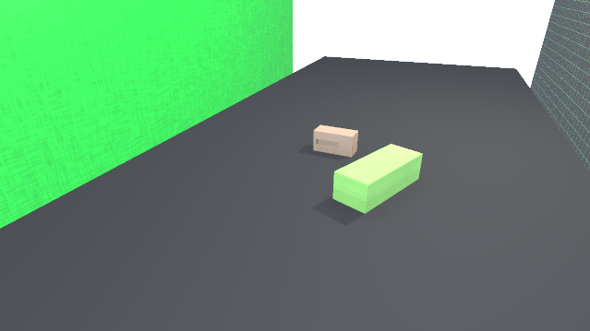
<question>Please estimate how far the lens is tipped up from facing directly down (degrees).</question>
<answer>Approximately 64°</answer>
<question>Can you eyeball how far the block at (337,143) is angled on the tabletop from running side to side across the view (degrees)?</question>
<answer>Approximately 25°</answer>
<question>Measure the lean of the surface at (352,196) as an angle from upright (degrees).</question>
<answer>Approximately 0°</answer>
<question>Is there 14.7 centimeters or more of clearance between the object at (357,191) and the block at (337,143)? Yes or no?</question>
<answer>No</answer>
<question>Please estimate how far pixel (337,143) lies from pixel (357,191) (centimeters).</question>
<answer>Approximately 20.7 centimeters</answer>
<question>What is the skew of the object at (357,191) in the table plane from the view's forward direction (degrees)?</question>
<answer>Approximately 45°</answer>
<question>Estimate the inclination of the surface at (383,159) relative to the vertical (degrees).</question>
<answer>Approximately 90°</answer>
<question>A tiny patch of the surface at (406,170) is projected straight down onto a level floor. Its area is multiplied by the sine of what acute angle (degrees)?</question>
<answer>Approximately 0°</answer>
